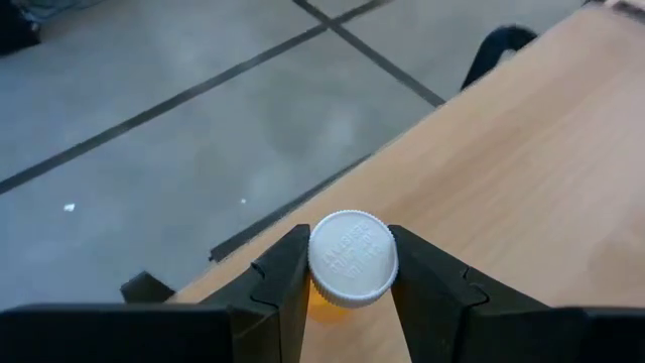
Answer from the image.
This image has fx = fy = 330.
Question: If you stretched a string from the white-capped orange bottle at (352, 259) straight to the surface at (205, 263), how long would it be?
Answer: About 1.19m

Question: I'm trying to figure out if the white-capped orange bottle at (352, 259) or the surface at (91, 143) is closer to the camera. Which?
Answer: The white-capped orange bottle at (352, 259)

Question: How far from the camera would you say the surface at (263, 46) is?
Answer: About 1.82m

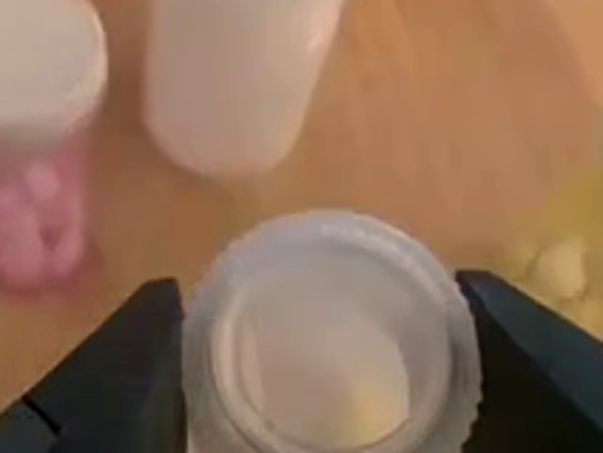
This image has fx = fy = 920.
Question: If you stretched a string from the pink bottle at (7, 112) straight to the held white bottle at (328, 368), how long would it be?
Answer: About 0.05m

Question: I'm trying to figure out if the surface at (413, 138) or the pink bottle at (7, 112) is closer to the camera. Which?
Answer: The pink bottle at (7, 112)

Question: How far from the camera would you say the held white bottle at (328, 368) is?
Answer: About 0.10m

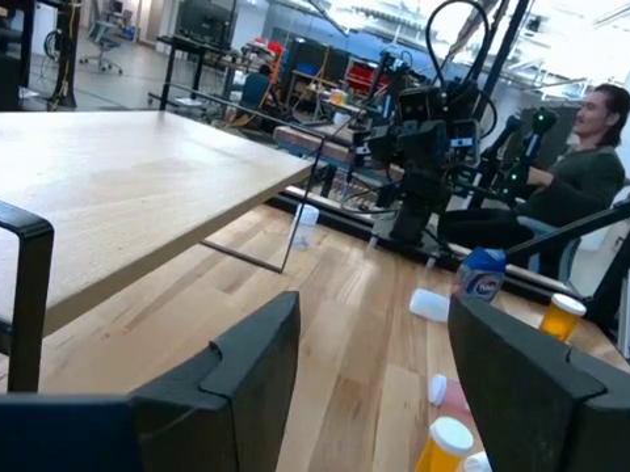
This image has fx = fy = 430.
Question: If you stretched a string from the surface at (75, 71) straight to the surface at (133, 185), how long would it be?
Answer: About 5.17m

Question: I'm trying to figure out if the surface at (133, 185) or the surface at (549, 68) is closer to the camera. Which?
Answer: The surface at (133, 185)

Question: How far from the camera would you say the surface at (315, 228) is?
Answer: About 0.74m

